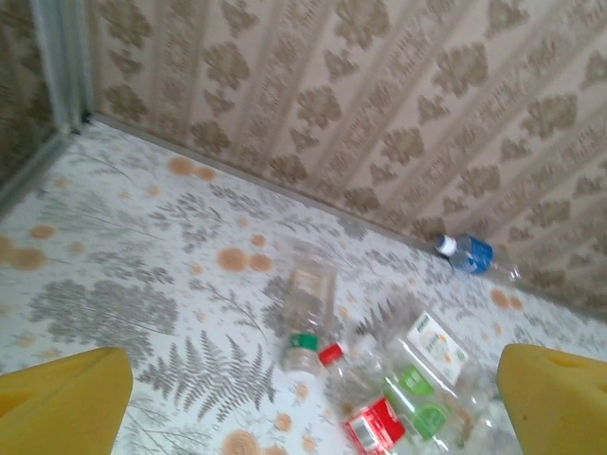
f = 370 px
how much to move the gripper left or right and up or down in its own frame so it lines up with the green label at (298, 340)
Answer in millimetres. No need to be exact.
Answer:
13 millimetres to the left, 247 millimetres down.
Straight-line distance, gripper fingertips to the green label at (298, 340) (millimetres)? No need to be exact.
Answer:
369 millimetres.
